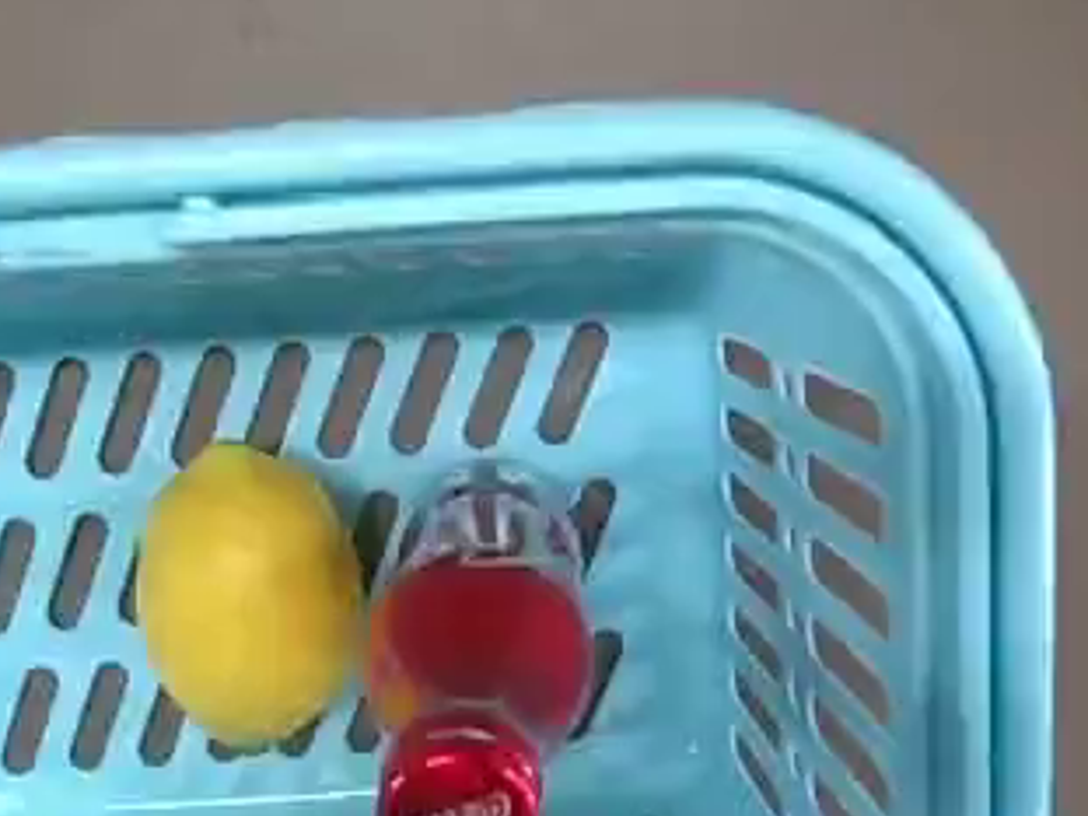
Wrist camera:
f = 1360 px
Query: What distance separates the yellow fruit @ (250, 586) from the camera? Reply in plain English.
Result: Measured from the camera, the yellow fruit @ (250, 586) is 35.4 cm away.
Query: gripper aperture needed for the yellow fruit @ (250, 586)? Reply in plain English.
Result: The yellow fruit @ (250, 586) has a width of 6.0 cm.
